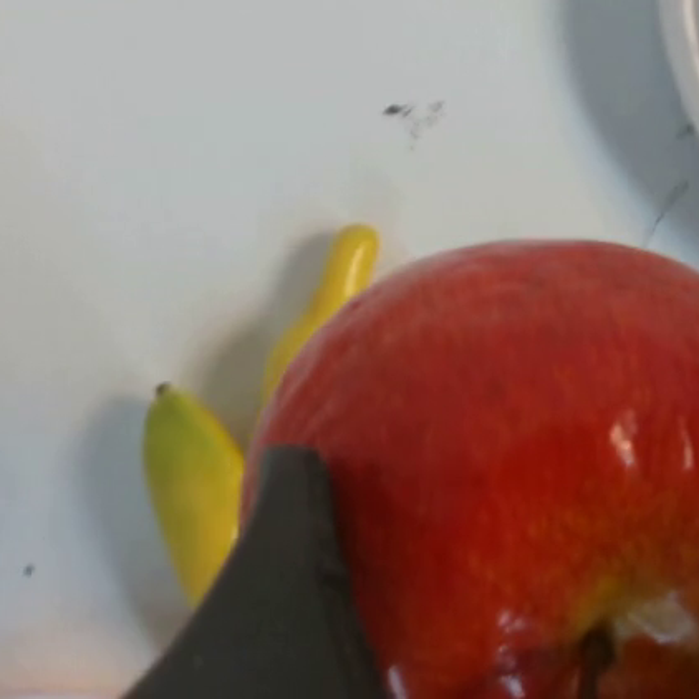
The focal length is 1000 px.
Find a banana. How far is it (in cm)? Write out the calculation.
Position in the image: (194, 462)
Edge pixels: (192, 396), (192, 603)
Size in pixels = 603 - 396 = 207 px
Real size ≈ 5.8 cm
Depth = focal length · real size / size in pixels = 1000 · 5.8 / 207 = 28.0 cm
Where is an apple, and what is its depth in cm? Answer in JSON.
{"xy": [525, 517], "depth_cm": 10.1}
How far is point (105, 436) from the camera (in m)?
0.314
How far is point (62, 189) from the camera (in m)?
0.309
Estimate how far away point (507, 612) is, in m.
0.099
